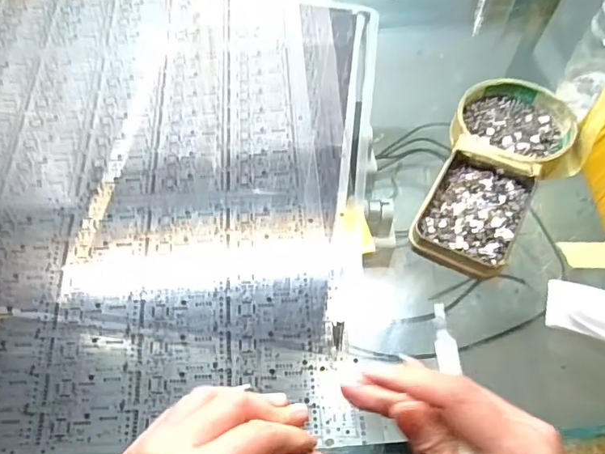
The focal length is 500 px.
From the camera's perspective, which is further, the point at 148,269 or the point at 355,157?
the point at 355,157

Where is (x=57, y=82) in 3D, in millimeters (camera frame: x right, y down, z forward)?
(-201, -115, 414)

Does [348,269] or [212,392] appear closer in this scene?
[212,392]

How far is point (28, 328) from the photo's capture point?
284 mm

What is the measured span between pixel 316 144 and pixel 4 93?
0.254 metres

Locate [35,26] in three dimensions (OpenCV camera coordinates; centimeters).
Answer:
(-23.8, -17.4, 45.6)

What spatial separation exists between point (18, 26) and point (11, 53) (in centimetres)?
3.7

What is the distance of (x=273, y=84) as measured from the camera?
1.387 feet

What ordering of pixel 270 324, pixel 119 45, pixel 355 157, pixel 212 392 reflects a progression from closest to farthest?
pixel 212 392, pixel 270 324, pixel 355 157, pixel 119 45

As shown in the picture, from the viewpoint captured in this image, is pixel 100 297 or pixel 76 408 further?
pixel 100 297

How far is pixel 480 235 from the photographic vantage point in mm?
337

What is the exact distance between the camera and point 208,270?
310mm

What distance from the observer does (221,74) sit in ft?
1.400

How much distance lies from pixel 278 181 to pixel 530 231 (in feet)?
1.085

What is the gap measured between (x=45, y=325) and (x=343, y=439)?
0.187m

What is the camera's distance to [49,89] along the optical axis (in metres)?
0.408

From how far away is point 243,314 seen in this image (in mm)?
296

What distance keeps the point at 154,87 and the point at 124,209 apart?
0.125m

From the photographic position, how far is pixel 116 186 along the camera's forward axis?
348mm

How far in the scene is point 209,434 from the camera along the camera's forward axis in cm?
21.4

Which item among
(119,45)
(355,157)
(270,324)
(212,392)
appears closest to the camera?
(212,392)

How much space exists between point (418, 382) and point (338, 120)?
0.768ft

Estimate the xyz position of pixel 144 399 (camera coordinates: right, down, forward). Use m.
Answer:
(-0.090, 0.099, 0.269)
